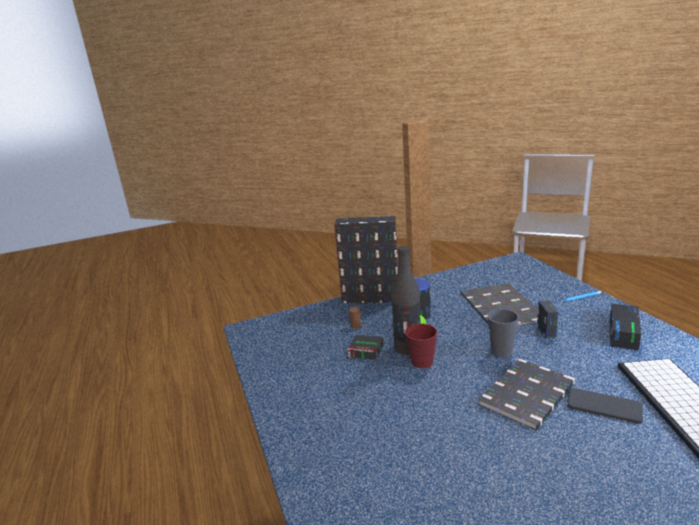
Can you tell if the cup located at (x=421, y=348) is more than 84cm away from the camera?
Yes
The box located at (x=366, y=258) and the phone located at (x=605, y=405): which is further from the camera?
It's the box.
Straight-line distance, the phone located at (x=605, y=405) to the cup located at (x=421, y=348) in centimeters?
approx 43cm
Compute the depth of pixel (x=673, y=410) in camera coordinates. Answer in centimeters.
Close to 109cm.
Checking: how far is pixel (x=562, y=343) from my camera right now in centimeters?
About 138cm.
